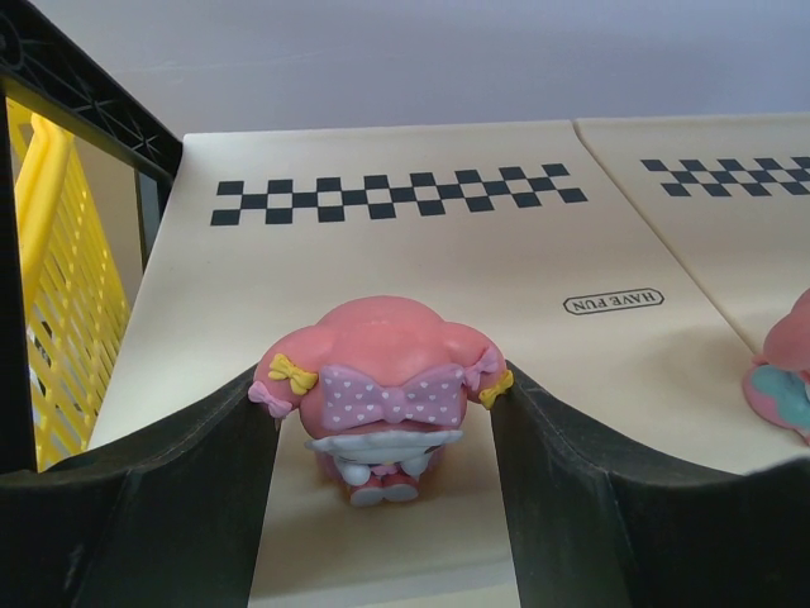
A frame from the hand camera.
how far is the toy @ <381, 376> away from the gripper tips 0.044m from the fingertips.
